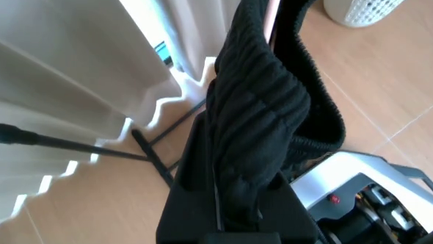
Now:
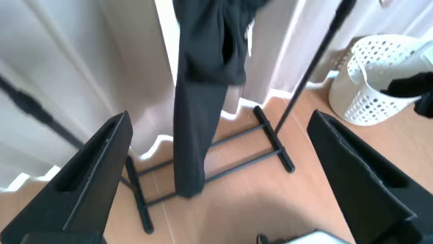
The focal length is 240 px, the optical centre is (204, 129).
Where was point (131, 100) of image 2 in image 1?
[115, 77]
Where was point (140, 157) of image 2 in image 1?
[147, 127]
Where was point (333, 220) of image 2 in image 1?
[350, 133]
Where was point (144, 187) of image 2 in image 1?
[160, 154]
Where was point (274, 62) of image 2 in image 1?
out of view
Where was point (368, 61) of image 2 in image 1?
out of view
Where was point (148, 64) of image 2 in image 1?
[118, 34]
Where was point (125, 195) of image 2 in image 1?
[146, 166]
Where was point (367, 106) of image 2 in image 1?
[369, 4]
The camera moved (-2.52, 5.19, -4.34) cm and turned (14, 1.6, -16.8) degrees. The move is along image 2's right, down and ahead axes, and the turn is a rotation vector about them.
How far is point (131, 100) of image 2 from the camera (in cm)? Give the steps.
Match in image 1: (115, 77)
Lens distortion: small
Without the rotation = (115, 77) rotated by (-14, -1.6, 16.8) degrees = (121, 112)
Parallax in y = 112 - 100 = 12 px
Pixels from centre = 112 - 129 = -17 px
Depth = (focal length · move down - pixels from centre · move ahead) / parallax = (240 · 5.19 - (-17) · (-4.34)) / 12 = (1245.6 - 73.78) / 12 = 1171.82 / 12 = 97.7 cm
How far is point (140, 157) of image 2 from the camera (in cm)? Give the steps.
Match in image 1: (147, 127)
Lens distortion: small
Without the rotation = (147, 127) rotated by (-14, -1.6, 16.8) degrees = (133, 168)
Parallax in y = 168 - 157 = 11 px
Pixels from centre = 168 - 129 = 39 px
Depth = (focal length · move down - pixels from centre · move ahead) / parallax = (240 · 5.19 - 39 · (-4.34)) / 11 = (1245.6 - (-169.26)) / 11 = 1414.86 / 11 = 128.6 cm
